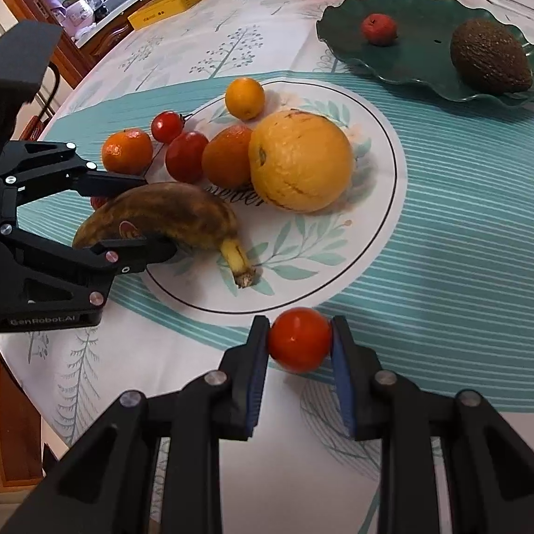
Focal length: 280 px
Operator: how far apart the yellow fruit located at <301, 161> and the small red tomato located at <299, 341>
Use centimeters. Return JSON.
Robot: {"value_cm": 7.6}
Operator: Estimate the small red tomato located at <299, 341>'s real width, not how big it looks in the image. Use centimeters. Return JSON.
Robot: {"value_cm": 2.4}
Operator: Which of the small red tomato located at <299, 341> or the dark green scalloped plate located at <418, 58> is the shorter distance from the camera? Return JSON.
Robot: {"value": "small red tomato"}
